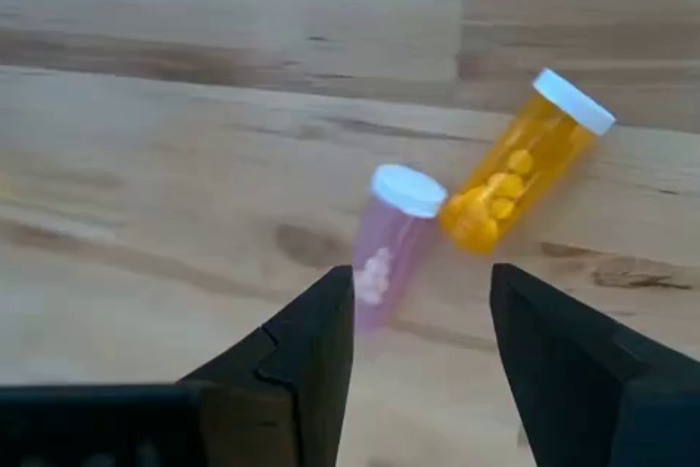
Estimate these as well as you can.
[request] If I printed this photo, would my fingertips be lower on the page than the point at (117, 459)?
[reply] No.
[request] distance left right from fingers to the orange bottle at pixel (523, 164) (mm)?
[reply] Close to 36mm right.
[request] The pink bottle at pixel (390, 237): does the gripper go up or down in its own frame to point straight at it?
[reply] Go down.
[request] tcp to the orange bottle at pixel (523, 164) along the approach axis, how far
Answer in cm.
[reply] Roughly 6.0cm.
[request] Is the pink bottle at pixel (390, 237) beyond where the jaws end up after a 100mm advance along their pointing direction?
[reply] no
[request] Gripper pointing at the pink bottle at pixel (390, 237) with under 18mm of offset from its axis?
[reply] no
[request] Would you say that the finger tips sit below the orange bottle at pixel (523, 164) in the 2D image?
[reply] Yes.
